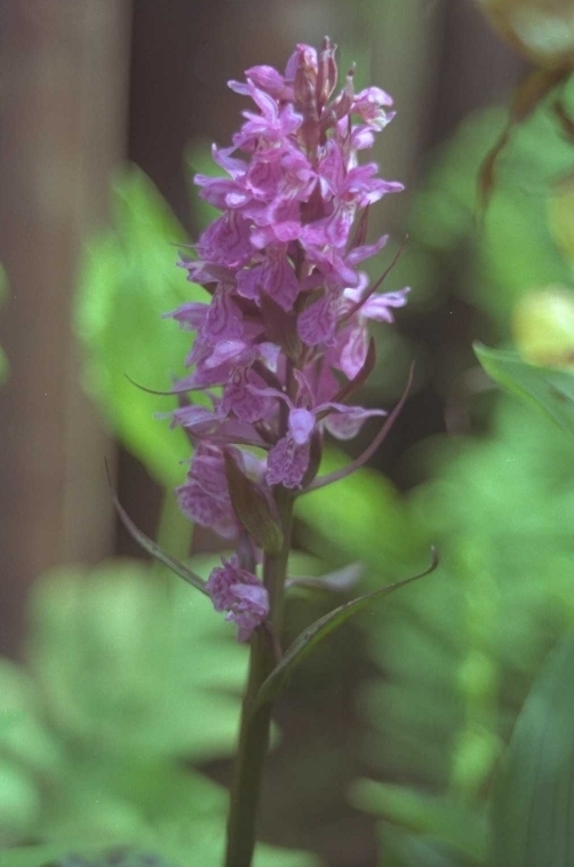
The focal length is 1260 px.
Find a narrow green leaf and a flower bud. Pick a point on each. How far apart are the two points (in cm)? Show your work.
Narrow green leaf: pixel (323, 631), depth ≈ 21.7 cm
Flower bud: pixel (326, 72), depth ≈ 21.8 cm
Difference in the image plane ≈ 9.6 cm
Depth difference = 21.8 - 21.7 = 0.1 cm
Distance = √(difference in the image plane² + depth difference²) = √(9.6² + 0.1²) = 9.6 cm
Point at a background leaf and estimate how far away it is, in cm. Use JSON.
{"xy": [135, 321], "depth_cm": 32.9}
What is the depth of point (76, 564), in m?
0.378
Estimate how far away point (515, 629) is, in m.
0.349
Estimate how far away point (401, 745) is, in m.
0.374
